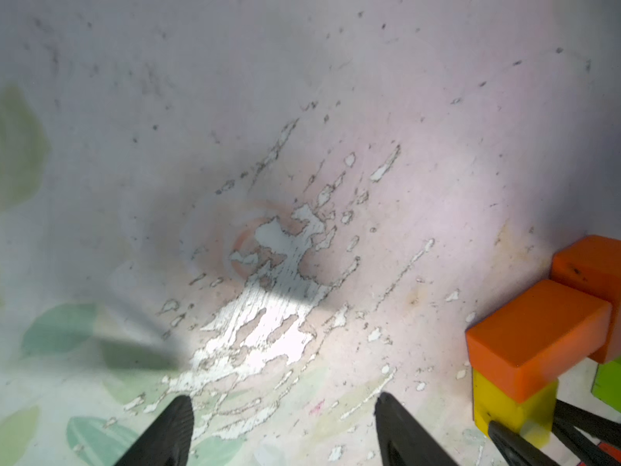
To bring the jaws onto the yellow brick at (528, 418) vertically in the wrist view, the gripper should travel six centimetres down.
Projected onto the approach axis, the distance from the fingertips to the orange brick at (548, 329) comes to four centimetres.
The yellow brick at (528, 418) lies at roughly fifteen centimetres from the camera.
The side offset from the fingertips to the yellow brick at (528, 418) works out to fourteen centimetres to the right.
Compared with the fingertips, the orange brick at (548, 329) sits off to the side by thirteen centimetres to the right.
